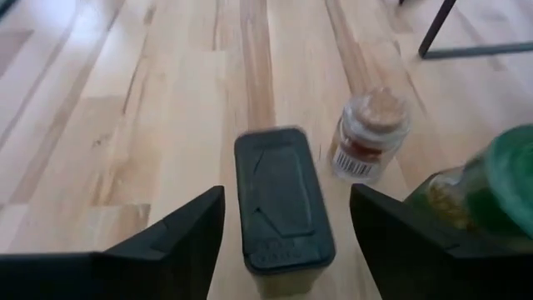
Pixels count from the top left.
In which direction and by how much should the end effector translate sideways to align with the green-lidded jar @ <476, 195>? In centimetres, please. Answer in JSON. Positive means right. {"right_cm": 5.1}
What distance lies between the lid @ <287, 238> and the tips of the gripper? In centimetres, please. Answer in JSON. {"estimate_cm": 2.1}
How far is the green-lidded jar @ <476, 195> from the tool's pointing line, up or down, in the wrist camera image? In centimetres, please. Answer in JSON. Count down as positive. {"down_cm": -1.6}
